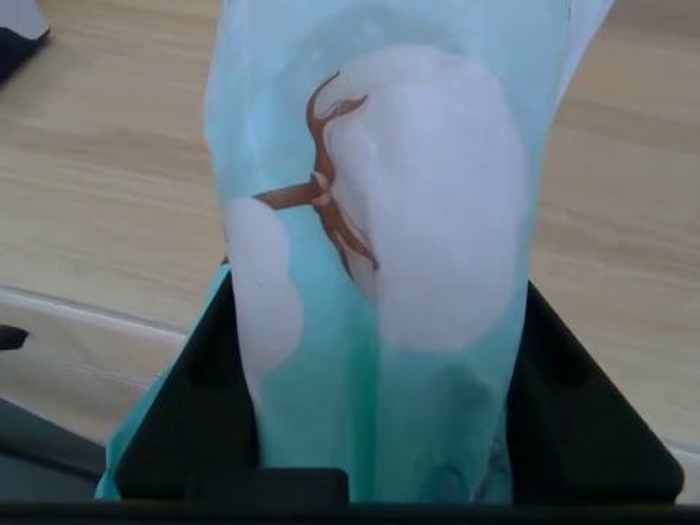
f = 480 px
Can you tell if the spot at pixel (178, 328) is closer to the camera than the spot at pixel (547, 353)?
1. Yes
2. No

2

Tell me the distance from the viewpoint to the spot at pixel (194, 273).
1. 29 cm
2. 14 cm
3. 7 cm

1

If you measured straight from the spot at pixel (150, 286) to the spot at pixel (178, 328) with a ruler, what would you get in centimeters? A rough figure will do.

3 cm.

